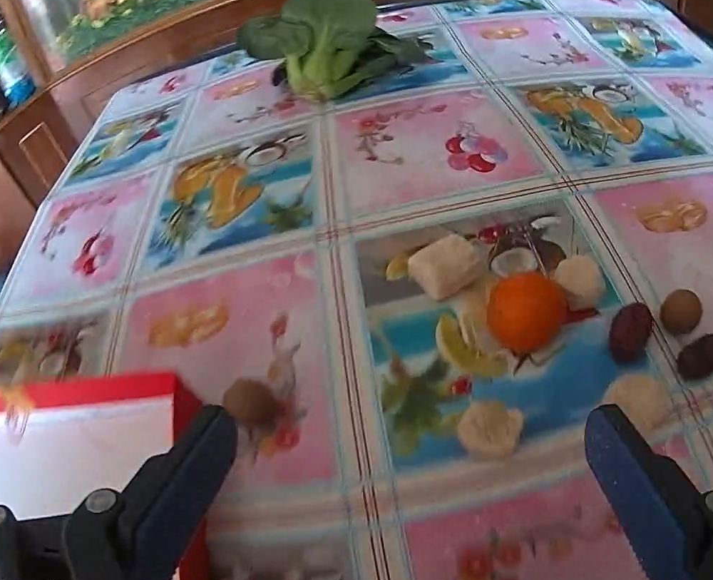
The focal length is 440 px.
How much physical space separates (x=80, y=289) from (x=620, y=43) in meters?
0.56

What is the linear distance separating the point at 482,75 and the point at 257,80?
0.763 ft

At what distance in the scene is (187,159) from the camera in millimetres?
347

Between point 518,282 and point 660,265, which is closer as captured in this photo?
point 518,282

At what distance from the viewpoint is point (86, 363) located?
233mm

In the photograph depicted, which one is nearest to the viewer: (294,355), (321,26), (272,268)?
(294,355)

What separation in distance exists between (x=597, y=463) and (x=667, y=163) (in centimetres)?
24.5

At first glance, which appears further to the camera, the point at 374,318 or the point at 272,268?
the point at 272,268

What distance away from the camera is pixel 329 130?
32.6 centimetres

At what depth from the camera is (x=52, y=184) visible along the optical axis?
115.6 cm

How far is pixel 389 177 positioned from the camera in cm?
27.5

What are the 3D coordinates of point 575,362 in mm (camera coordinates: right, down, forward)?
(95, 32, 173)

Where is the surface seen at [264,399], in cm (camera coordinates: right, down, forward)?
(-4.0, 4.7, 18.2)

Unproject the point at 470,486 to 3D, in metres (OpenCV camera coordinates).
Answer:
(0.042, 0.076, 0.153)

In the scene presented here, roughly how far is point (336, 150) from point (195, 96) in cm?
24.2

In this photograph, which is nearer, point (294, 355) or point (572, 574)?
point (572, 574)

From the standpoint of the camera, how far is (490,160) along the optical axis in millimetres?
266

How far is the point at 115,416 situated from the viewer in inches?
7.71

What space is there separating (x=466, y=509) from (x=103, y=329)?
0.766 feet

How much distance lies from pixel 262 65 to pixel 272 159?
0.667ft

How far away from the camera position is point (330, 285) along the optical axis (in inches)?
9.00

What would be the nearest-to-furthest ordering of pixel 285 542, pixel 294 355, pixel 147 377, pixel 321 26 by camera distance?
pixel 285 542 → pixel 147 377 → pixel 294 355 → pixel 321 26

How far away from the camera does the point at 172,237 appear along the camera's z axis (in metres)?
0.29
